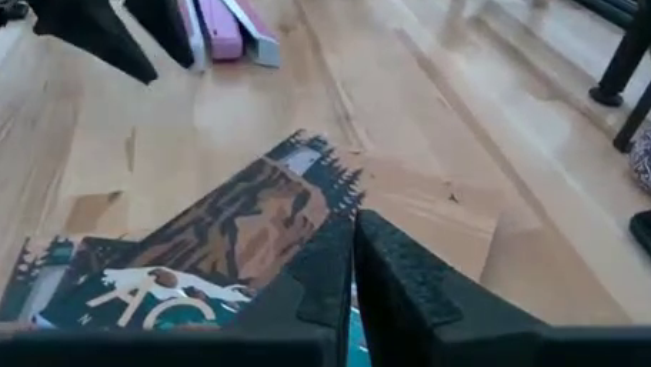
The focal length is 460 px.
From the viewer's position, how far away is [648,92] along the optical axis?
348 millimetres

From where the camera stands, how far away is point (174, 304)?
20.1 cm

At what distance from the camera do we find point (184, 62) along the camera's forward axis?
33.2 cm

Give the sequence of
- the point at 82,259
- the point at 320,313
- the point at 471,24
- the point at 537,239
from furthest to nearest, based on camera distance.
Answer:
1. the point at 471,24
2. the point at 537,239
3. the point at 82,259
4. the point at 320,313

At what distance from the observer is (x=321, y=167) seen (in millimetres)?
313

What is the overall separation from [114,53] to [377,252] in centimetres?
27.8

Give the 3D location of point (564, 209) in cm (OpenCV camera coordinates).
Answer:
(16.4, 1.7, 32.6)

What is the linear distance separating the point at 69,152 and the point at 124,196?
0.065 meters

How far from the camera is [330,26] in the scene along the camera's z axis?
19.98 inches

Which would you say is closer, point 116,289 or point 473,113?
point 116,289

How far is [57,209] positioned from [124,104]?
0.383ft

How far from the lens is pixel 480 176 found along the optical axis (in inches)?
13.52

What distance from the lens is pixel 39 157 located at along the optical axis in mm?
315

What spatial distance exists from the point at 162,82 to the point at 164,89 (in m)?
0.012

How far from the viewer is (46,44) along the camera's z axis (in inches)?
16.70

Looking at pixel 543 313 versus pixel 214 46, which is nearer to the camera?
pixel 543 313

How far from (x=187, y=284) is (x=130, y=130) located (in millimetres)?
180

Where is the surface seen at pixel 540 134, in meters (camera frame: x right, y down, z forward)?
(0.178, -0.041, 0.389)

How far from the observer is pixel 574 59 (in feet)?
1.635

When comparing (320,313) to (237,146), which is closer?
(320,313)

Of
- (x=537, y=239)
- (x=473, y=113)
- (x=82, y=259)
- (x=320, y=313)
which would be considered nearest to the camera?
(x=320, y=313)

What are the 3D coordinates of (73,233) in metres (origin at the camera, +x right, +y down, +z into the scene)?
(-0.149, 0.029, 0.272)

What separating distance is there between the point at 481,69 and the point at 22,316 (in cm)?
42.7
